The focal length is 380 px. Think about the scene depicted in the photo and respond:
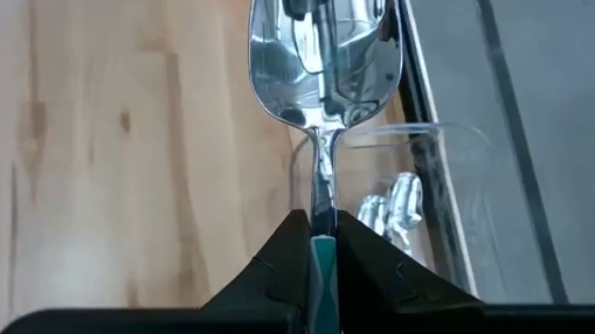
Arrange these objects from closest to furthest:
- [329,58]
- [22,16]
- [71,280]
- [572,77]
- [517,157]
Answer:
1. [329,58]
2. [71,280]
3. [22,16]
4. [517,157]
5. [572,77]

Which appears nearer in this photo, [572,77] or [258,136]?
[258,136]

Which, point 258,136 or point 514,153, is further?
point 514,153

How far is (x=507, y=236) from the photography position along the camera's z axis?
146.3 centimetres

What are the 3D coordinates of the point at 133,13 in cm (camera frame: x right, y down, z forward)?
(-15.4, -14.5, 35.1)

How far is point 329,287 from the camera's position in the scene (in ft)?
0.28

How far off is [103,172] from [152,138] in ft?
0.16

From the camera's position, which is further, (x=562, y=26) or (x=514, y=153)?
(x=562, y=26)

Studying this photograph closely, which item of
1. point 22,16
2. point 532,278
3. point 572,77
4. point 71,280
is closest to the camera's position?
point 71,280

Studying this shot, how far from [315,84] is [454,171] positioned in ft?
1.08

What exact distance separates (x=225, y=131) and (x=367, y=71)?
0.846ft

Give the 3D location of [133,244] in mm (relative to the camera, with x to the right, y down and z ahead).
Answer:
(-132, 63, 303)

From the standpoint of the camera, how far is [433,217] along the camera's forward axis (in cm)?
37.7

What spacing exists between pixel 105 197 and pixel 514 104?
1751mm

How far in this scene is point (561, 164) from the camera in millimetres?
1633

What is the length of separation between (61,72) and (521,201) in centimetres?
164.4

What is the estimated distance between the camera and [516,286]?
1417 mm

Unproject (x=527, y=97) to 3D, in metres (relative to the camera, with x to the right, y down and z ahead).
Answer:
(1.011, -0.306, 1.673)

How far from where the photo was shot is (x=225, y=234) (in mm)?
325

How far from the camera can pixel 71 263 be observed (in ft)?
0.94

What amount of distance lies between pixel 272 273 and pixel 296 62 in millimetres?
61

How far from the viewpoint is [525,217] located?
1508 mm

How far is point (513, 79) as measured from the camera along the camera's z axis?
1674 millimetres
